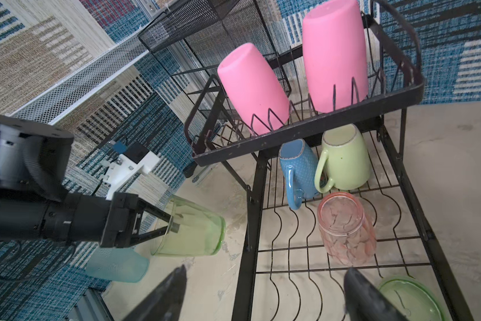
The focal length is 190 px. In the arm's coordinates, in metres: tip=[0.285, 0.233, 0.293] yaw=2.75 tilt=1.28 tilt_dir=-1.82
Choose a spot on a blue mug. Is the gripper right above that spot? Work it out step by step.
Blue mug: at (297, 170)
Going straight down, the gripper lands: below the picture
Offset right in the picture ~ -0.013 m
Offset up in the picture ~ 0.227 m
Picture right, in the arm's axes = (cos(yaw), sin(yaw)) = (cos(2.75), sin(2.75)) = (-0.924, 0.382)
Picture up, in the arm's axes = (-sin(yaw), cos(yaw)) = (-0.382, -0.924)
Move = offset right * picture right + offset up * picture up = -0.013 * (-0.924, 0.382) + 0.227 * (-0.382, -0.924) = (-0.075, -0.215) m
Target = tip + move = (0.285, 0.233) + (-0.075, -0.215) = (0.210, 0.018) m
Distance to move = sqrt((-0.075)**2 + (-0.215)**2) = 0.228 m
Lined up (within 0.02 m)? 0.228 >= 0.02, so no
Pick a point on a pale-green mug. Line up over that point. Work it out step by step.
Pale-green mug: at (346, 161)
Going straight down, the gripper lands: below the picture
Offset right in the picture ~ 0.072 m
Offset up in the picture ~ 0.219 m
Picture right, in the arm's axes = (cos(yaw), sin(yaw)) = (cos(2.75), sin(2.75)) = (-0.924, 0.382)
Picture up, in the arm's axes = (-sin(yaw), cos(yaw)) = (-0.382, -0.924)
Move = offset right * picture right + offset up * picture up = 0.072 * (-0.924, 0.382) + 0.219 * (-0.382, -0.924) = (-0.150, -0.175) m
Target = tip + move = (0.285, 0.233) + (-0.150, -0.175) = (0.135, 0.058) m
Distance to move = sqrt((-0.150)**2 + (-0.175)**2) = 0.230 m
Lined up already (within 0.02 m)? 0.230 >= 0.02, so no
